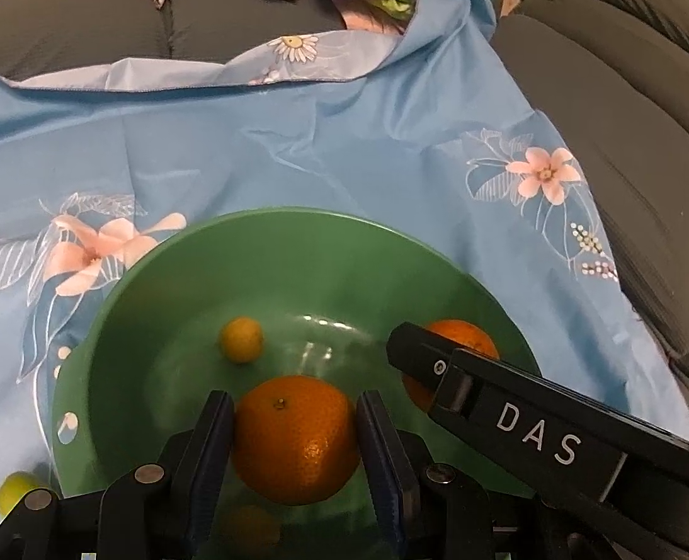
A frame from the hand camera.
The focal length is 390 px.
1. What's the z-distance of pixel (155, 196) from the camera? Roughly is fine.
0.29 meters.
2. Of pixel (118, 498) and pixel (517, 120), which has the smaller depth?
Pixel (118, 498).
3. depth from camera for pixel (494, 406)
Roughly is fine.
0.07 meters.
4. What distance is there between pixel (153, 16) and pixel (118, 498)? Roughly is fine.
0.56 meters.
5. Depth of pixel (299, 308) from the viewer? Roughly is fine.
0.24 meters.
